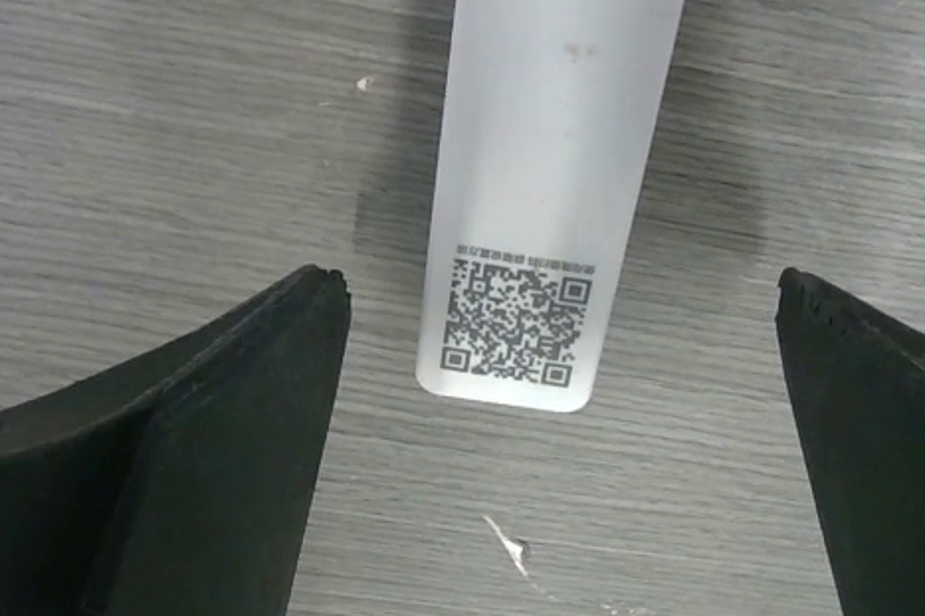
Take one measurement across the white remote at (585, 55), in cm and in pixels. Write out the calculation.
Actual span ≈ 3.5 cm
Edge pixels: (451, 39), (668, 65)
Span in the image = √((668 - 451)² + (65 - 39)²) = 219 px
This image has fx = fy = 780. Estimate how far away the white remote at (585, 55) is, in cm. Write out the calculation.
Depth = focal length · actual span / span in the image = 780 · 3.5 / 219 = 12.5 cm
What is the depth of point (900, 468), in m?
0.095
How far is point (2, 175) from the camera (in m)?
0.155
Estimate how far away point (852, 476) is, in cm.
11.1
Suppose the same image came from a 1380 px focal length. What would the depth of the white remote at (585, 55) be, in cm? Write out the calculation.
Depth = focal length · actual span / span in the image = 1380 · 3.5 / 219 = 22.1 cm
